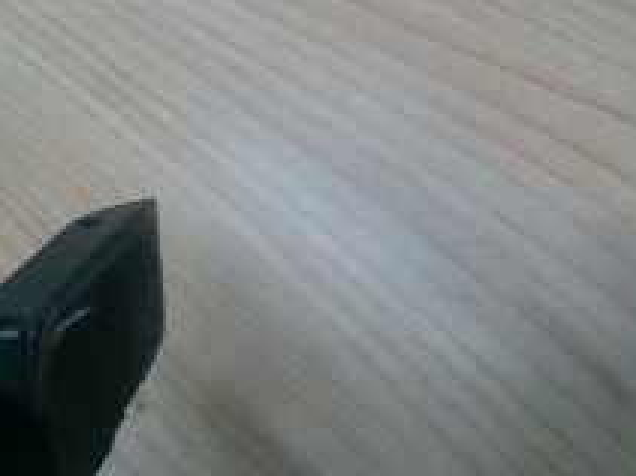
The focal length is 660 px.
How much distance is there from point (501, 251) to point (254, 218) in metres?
0.049

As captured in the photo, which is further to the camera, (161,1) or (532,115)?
(161,1)

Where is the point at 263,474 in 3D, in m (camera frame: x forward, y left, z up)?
(0.107, 0.009, -0.038)

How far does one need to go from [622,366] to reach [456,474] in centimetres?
3.4

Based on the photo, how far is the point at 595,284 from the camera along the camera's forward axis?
118 millimetres

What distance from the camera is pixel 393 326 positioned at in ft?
0.388

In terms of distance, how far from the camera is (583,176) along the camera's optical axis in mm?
131

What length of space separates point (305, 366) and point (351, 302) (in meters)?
0.014

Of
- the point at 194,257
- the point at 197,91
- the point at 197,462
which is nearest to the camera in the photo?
the point at 197,462

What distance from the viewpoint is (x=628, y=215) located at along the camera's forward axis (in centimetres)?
12.5

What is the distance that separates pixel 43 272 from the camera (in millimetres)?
73

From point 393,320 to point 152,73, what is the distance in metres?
0.086

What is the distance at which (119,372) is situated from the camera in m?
0.081

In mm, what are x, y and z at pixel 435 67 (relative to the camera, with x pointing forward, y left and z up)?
(151, -28, 40)

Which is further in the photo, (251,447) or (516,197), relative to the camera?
(516,197)

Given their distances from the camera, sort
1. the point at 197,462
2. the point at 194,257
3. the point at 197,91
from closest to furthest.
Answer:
the point at 197,462 → the point at 194,257 → the point at 197,91

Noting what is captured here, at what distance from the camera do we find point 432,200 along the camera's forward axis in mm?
132

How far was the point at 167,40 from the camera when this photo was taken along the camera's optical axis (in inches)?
6.47

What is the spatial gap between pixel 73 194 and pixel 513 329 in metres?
0.094

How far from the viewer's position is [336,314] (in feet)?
0.395

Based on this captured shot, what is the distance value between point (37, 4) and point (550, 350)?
0.512 feet

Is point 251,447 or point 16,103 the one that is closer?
point 251,447

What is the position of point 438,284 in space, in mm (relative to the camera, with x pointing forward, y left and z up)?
(122, -23, -9)
